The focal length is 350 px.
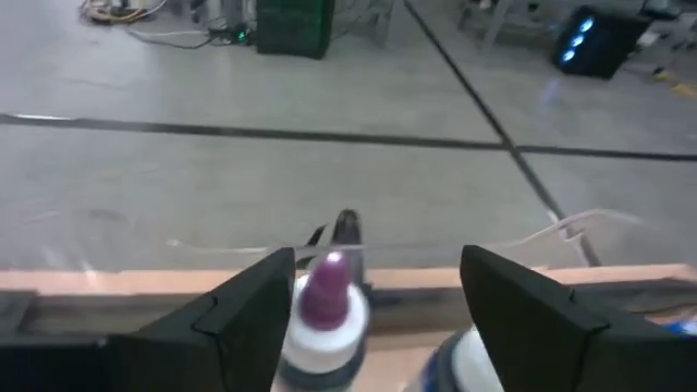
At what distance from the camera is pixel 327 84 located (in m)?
2.295

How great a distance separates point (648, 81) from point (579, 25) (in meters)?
1.045

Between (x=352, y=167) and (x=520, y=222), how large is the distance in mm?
827

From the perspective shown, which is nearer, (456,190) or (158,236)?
(158,236)

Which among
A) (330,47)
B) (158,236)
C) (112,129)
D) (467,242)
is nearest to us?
(158,236)

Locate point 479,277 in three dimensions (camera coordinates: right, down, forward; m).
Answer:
(0.034, 0.021, 0.094)

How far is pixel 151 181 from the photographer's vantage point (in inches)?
58.43

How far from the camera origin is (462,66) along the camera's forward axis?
2.851 m

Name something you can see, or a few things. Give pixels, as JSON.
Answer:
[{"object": "purple-capped bottle", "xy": [323, 305]}]

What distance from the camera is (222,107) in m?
1.953

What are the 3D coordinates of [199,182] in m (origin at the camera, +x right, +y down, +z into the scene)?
(-0.652, -0.073, 1.517)

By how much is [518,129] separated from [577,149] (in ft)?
1.219

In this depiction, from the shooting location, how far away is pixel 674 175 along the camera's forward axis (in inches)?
83.24

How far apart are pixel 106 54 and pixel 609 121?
344.5 centimetres

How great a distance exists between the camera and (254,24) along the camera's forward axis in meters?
2.538

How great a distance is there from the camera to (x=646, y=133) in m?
2.475

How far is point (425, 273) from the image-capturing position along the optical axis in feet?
0.742

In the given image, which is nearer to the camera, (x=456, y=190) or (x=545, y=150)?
(x=456, y=190)
